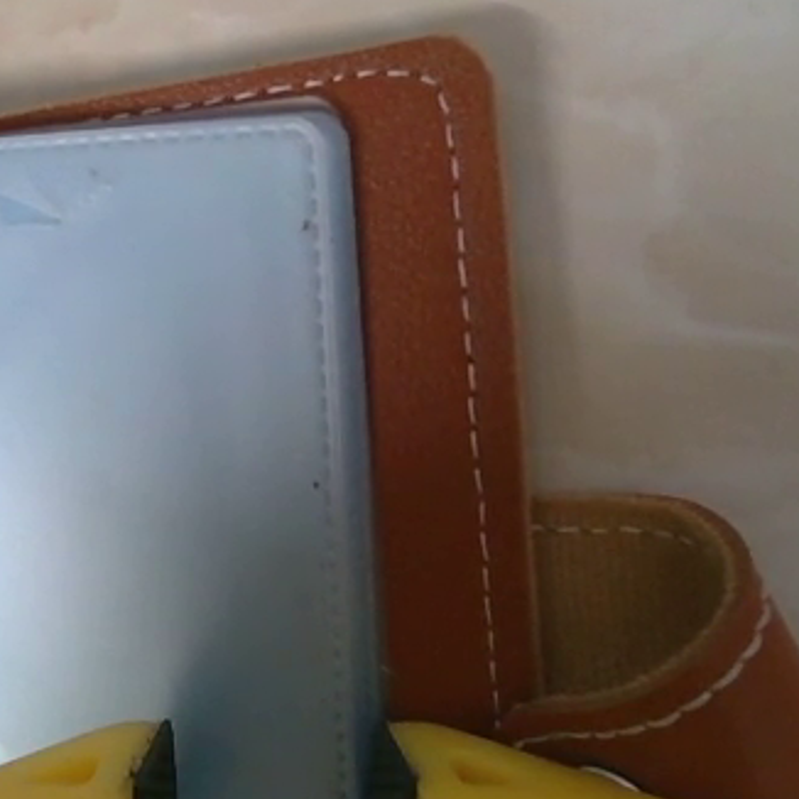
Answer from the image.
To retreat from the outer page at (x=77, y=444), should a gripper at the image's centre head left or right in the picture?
right
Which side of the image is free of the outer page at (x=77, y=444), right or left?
right
